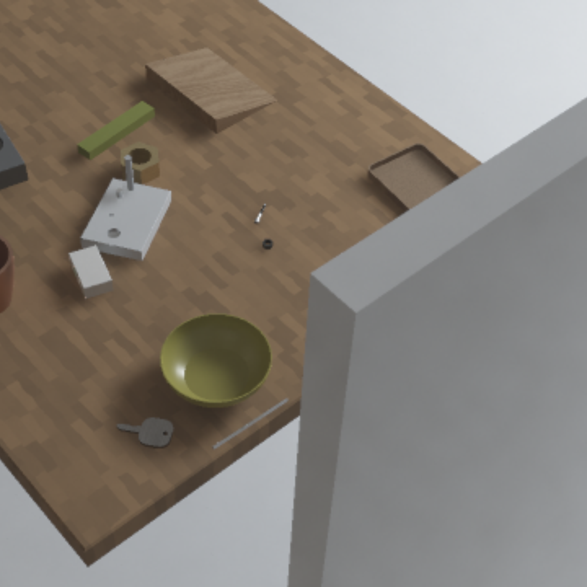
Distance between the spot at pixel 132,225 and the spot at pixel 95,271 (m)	0.069
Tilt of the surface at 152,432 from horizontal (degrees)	0
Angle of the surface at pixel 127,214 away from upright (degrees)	90
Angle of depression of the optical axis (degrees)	50
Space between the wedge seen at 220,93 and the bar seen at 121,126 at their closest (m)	0.033
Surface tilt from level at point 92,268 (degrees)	0
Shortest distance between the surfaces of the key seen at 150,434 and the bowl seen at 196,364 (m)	0.023
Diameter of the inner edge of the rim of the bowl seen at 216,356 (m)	0.095
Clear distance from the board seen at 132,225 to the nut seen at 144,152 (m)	0.011
